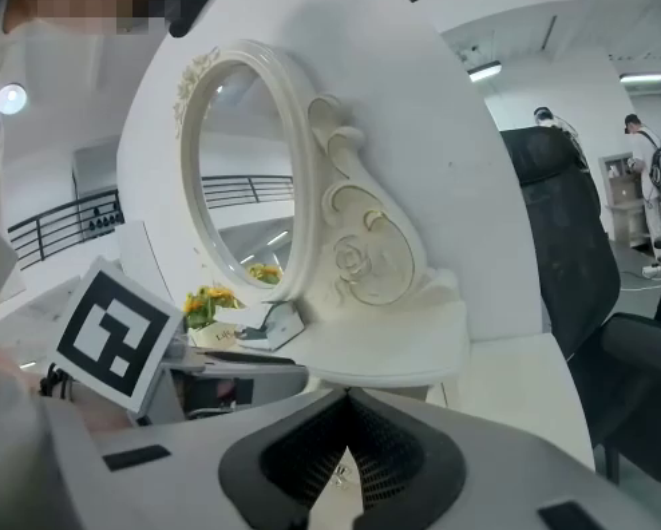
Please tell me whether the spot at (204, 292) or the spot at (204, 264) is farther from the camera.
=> Farther: the spot at (204, 264)
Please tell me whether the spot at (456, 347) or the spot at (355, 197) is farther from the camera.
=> Farther: the spot at (355, 197)
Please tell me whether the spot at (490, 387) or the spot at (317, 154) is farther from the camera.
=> Farther: the spot at (317, 154)
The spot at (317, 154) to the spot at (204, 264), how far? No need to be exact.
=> The distance is about 54cm.
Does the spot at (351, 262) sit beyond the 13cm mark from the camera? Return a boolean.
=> True
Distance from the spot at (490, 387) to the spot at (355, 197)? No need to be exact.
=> My estimate is 30cm.
